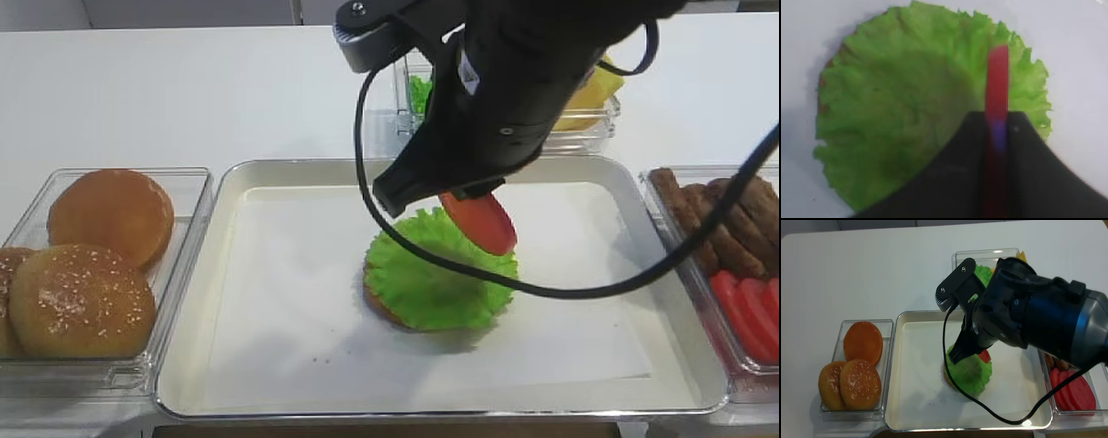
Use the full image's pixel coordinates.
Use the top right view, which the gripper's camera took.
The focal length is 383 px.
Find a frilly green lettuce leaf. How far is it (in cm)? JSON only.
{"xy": [917, 105], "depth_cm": 19.2}
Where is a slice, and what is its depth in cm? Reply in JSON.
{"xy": [997, 89], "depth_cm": 12.0}
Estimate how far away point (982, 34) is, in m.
0.195
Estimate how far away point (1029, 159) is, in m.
0.087
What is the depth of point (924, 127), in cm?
19.2
